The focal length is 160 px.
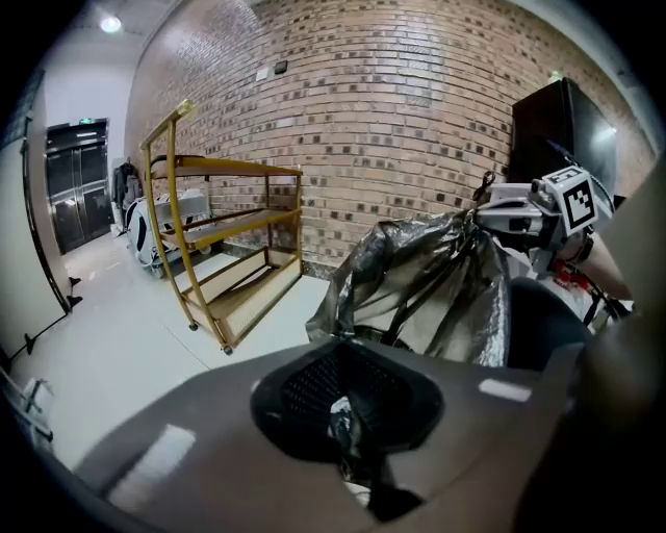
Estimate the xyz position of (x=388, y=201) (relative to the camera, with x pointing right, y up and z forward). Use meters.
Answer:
(0.275, 0.330, 0.779)

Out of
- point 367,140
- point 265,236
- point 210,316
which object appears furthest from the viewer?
point 265,236

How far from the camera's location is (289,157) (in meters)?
0.813

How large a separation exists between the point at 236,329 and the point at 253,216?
1.715 feet

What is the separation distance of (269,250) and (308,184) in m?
0.522

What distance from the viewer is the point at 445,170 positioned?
0.626 metres

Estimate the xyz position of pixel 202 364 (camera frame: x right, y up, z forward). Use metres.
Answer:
(-0.523, -0.395, 0.440)

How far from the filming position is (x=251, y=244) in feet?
3.821

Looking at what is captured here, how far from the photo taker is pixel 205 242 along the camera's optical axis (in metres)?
0.364

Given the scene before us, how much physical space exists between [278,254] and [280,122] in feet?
2.795

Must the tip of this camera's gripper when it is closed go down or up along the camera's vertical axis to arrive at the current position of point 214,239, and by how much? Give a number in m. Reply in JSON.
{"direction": "up", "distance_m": 0.124}

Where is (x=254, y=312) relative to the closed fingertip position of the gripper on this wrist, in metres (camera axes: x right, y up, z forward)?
(-0.370, -0.163, 0.523)

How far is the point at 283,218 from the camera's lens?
2.374 feet

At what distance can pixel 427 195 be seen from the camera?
0.708m

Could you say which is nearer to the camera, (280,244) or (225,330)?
(225,330)

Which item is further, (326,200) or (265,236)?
(265,236)

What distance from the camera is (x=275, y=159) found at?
839 mm

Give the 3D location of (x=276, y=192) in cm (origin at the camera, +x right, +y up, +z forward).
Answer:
(-38.9, 46.4, 93.0)

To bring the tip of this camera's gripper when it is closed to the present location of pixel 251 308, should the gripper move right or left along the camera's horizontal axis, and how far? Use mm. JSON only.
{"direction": "left", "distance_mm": 371}

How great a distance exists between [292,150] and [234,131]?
1.809 feet

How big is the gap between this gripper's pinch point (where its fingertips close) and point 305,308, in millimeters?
746

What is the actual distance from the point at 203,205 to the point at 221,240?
356 millimetres

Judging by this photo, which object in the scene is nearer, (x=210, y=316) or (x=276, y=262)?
(x=210, y=316)

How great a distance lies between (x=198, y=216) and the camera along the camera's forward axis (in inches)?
38.93

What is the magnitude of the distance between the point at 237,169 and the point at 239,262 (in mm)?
553

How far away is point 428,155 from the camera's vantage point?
2.050 feet

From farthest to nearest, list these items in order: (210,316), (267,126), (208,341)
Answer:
(267,126) > (208,341) > (210,316)
